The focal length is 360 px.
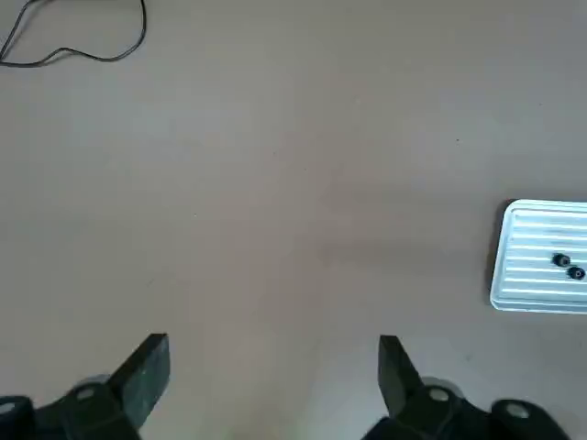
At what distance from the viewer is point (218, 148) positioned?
0.58 meters

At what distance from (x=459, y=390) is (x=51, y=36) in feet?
3.04

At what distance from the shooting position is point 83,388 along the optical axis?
97 mm

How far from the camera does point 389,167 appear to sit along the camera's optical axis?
1.926 ft

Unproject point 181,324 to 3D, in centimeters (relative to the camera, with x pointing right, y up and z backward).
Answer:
(-20.5, -18.0, -64.0)

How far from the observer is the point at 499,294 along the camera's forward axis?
0.62 metres

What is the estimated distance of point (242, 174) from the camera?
0.59 meters

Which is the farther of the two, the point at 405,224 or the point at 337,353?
the point at 337,353

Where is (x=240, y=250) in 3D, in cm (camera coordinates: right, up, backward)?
(-9.3, -4.4, -61.4)

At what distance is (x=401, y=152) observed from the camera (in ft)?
1.91

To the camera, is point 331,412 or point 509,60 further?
point 331,412

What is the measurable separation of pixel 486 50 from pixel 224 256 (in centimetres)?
53.8

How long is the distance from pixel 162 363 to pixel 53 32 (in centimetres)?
62.9

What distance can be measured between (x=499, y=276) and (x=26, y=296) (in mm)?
836

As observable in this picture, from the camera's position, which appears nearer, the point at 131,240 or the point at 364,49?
the point at 364,49

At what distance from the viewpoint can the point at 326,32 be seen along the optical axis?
1.793 feet

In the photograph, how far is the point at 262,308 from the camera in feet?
2.08

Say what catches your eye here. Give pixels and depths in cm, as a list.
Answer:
- tray (532, 285): 62.5 cm
